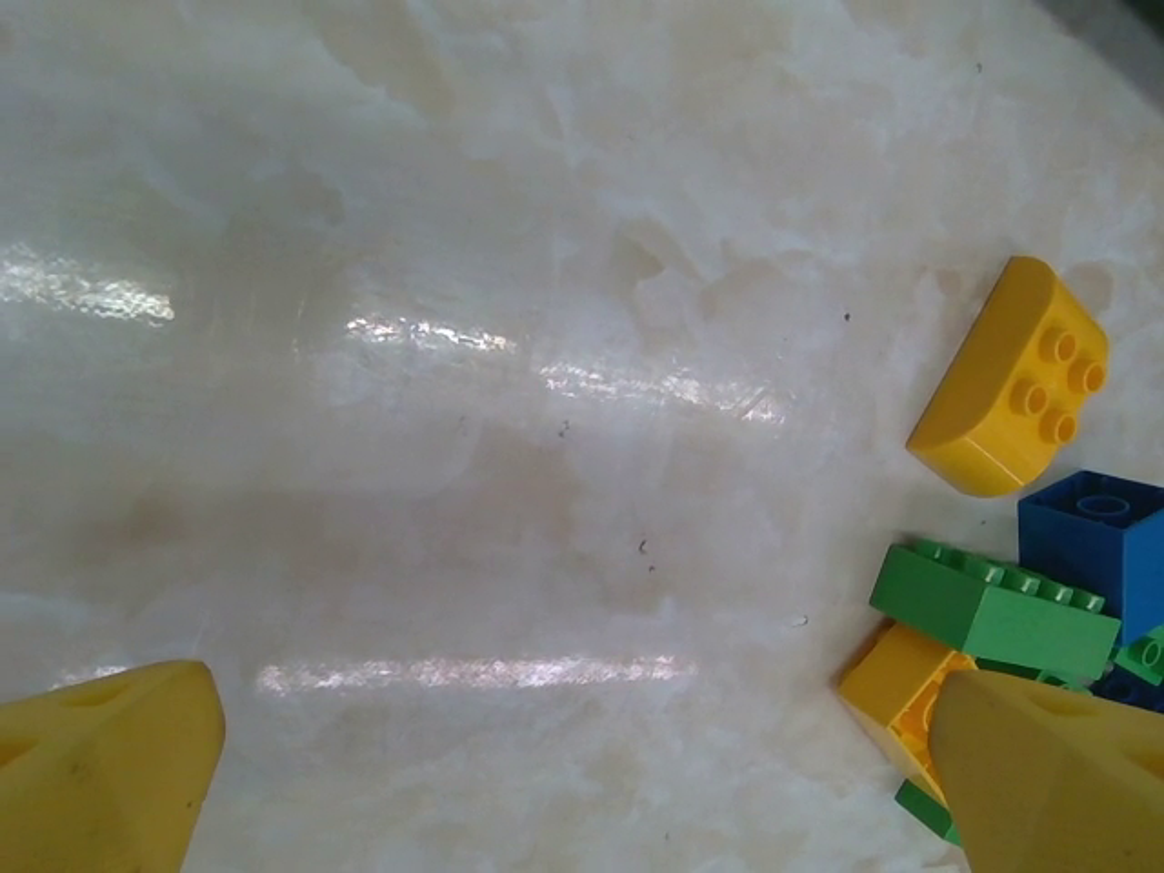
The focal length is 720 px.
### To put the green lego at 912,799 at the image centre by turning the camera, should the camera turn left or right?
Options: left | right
right

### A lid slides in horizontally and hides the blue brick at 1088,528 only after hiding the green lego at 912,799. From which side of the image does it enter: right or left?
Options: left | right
left

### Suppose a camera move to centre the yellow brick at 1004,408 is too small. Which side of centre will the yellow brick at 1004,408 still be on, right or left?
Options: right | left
right

